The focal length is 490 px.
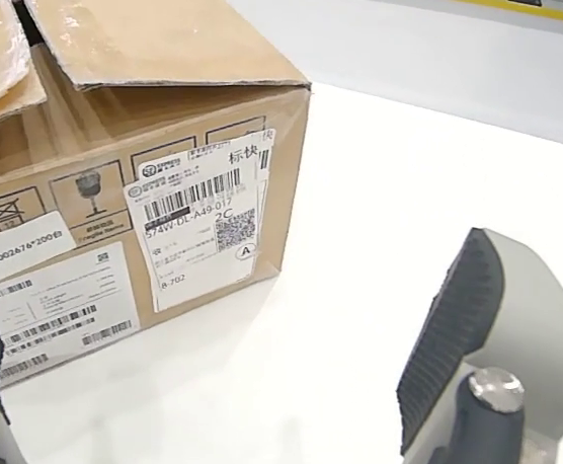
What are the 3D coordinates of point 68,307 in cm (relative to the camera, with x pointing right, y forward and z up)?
(-12.5, 27.6, -4.8)

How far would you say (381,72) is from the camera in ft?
5.416

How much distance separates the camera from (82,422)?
29.3 centimetres

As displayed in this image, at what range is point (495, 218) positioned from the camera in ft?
1.420

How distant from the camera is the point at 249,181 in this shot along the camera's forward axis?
27.8 centimetres

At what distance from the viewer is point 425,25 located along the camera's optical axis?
6.164 feet

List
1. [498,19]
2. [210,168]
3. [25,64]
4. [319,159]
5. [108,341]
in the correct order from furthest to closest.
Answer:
[498,19]
[319,159]
[108,341]
[210,168]
[25,64]

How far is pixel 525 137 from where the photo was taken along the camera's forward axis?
503 millimetres

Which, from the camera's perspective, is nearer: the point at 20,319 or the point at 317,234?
the point at 20,319

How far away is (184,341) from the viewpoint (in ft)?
1.097

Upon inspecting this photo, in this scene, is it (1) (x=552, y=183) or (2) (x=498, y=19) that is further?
(2) (x=498, y=19)

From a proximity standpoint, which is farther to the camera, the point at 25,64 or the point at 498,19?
the point at 498,19

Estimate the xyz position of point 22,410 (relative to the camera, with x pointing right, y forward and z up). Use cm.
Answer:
(-16.3, 29.3, -11.5)

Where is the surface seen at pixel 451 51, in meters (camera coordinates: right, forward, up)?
(0.595, 1.769, 0.620)

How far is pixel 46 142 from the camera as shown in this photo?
0.210m

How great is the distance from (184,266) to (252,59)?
13.5 cm

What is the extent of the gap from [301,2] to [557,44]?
978 millimetres

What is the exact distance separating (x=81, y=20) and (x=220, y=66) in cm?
7.6

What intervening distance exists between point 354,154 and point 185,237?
23.5 cm

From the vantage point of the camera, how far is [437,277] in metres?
0.389

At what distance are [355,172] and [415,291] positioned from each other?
0.127 meters

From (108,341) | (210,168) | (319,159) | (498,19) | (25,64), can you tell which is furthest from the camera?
(498,19)

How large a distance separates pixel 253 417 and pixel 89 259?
0.142 m
